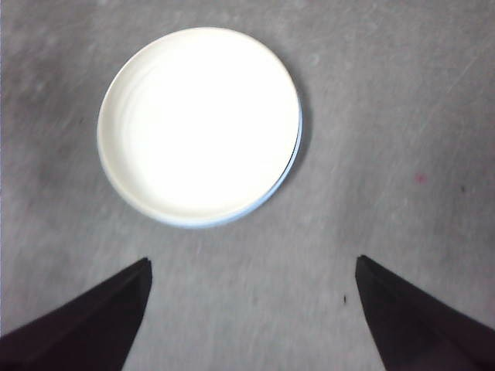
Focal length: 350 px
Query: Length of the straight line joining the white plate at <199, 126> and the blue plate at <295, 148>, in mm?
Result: 112 mm.
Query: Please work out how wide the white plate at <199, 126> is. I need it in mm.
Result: 212 mm.
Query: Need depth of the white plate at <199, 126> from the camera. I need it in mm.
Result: 379 mm.
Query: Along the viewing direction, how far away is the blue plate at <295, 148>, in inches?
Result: 13 in.
